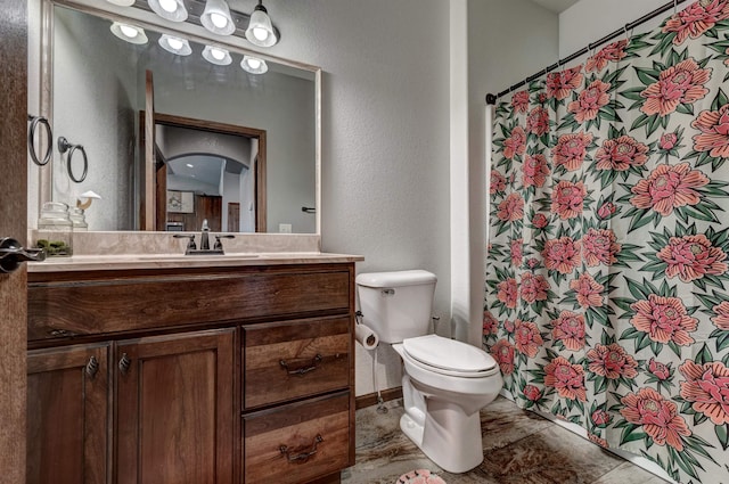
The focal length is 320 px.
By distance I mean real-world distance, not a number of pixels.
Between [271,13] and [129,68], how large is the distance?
73cm

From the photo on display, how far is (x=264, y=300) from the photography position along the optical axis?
1104 mm

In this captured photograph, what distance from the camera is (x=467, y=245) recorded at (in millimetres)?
2068

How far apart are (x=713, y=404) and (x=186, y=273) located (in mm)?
1880

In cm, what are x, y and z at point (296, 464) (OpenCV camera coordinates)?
(-24, 80, 115)

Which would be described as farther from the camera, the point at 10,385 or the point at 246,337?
the point at 246,337

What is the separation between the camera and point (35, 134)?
122 centimetres

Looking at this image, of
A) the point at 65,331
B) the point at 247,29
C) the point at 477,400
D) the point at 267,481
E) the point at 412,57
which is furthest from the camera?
the point at 412,57

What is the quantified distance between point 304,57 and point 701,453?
2415 millimetres

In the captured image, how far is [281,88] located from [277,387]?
1429mm

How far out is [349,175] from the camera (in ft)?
6.01

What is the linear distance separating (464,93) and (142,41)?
1.74 meters

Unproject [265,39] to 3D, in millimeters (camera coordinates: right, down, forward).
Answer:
(-488, -1004, 1583)

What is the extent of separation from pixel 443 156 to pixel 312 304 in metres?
1.44

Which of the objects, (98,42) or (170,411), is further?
(98,42)

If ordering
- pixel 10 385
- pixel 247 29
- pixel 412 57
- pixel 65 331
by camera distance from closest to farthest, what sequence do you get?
pixel 10 385 → pixel 65 331 → pixel 247 29 → pixel 412 57

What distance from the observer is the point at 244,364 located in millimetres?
1063

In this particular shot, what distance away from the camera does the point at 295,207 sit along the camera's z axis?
168 centimetres

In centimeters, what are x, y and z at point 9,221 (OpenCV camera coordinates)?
(-66, -4, 59)

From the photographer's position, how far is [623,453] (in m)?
1.43

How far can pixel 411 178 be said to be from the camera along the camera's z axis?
204cm

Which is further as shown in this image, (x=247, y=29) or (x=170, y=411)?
(x=247, y=29)

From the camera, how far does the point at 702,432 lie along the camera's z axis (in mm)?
1173
